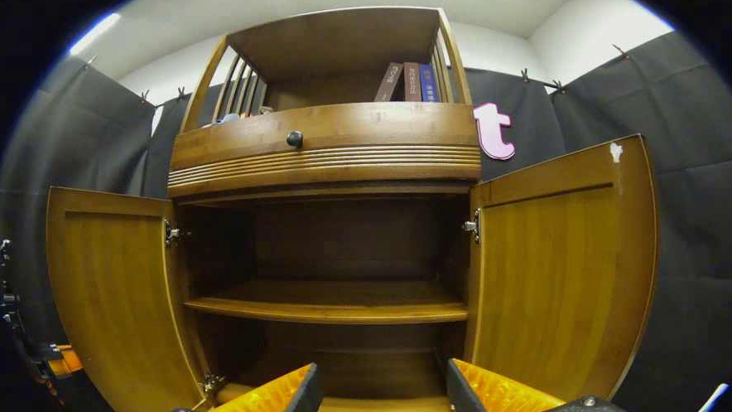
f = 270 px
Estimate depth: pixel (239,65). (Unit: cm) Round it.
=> 71cm.
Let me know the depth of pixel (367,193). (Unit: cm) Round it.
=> 42cm.
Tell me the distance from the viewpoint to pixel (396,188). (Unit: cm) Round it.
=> 39cm.
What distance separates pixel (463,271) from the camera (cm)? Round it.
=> 44cm.
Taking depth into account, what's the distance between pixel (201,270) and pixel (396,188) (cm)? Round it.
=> 45cm.
